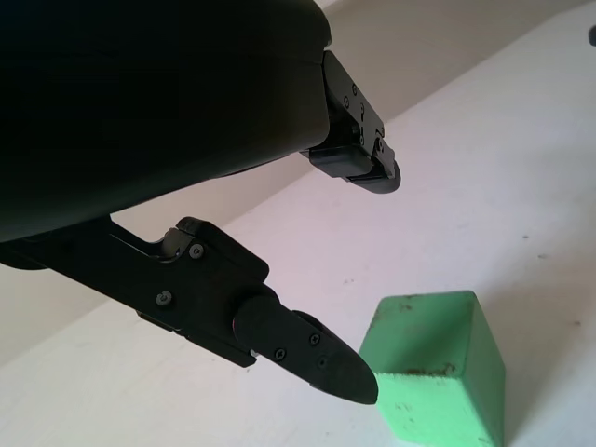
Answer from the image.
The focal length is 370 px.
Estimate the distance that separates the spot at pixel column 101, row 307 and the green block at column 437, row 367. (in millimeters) About 606 millimeters.
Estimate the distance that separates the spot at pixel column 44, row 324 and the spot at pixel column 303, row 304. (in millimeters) About 536 millimeters.
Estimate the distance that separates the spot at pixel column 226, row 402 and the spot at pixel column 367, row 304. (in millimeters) About 125 millimeters.
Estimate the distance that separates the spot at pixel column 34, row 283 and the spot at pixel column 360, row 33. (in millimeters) About 654 millimeters.
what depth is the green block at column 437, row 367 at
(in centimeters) About 14 centimeters.
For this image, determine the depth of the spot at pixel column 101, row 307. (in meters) About 0.60 meters.
